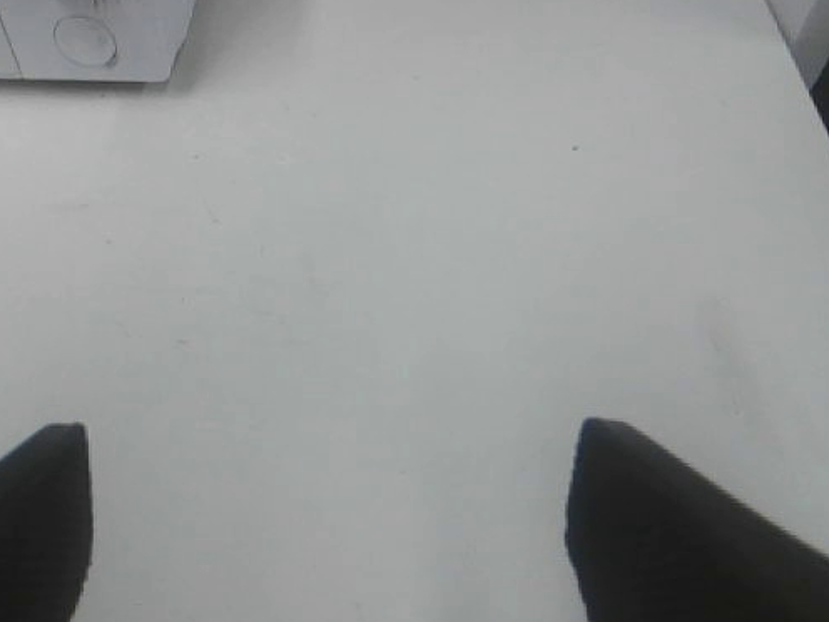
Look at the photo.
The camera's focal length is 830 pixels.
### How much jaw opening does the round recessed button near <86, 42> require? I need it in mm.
Probably around 35 millimetres.

